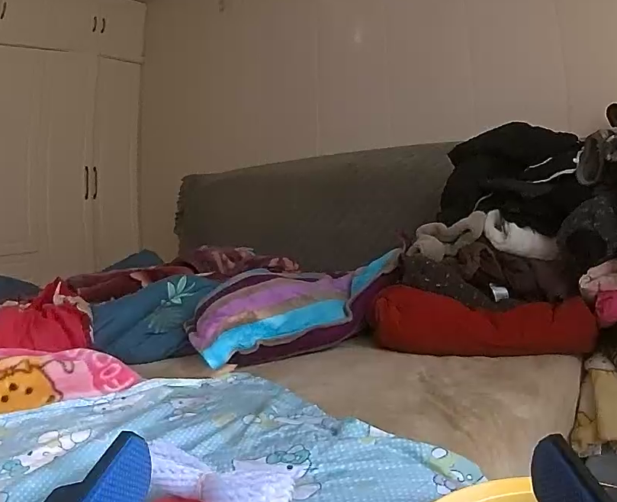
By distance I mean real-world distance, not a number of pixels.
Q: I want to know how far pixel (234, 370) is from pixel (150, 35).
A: 3.15 meters
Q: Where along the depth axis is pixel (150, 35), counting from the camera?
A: 3.18 meters
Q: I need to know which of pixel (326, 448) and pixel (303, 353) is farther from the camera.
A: pixel (303, 353)
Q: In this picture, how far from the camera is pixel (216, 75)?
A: 2.74 meters
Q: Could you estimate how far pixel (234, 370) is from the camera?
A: 0.92 meters
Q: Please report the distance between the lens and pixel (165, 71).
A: 3.06 meters
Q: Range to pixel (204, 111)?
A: 2.80 meters
